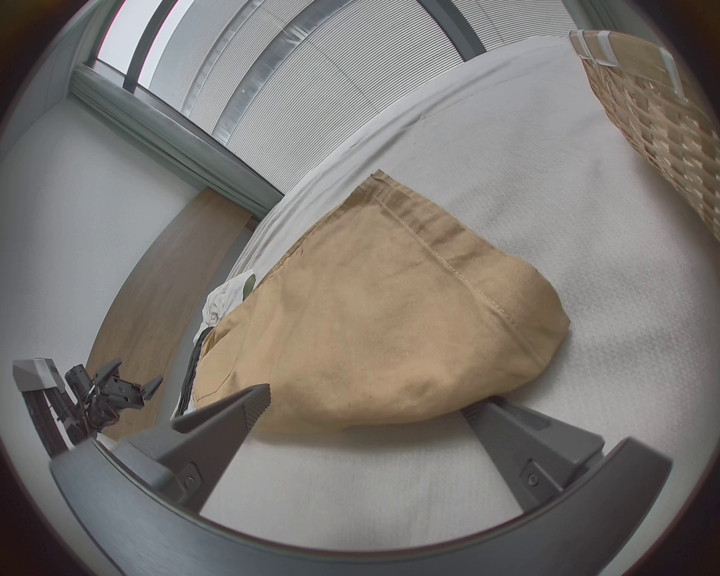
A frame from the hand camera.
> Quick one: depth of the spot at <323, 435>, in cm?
around 10.4 centimetres
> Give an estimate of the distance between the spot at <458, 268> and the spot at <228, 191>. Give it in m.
around 1.455 metres
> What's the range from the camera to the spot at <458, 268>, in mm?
around 88 millimetres
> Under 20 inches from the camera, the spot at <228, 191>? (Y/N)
N
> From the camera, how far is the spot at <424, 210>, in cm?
around 12.4 centimetres
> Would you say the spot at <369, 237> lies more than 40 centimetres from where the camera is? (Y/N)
N
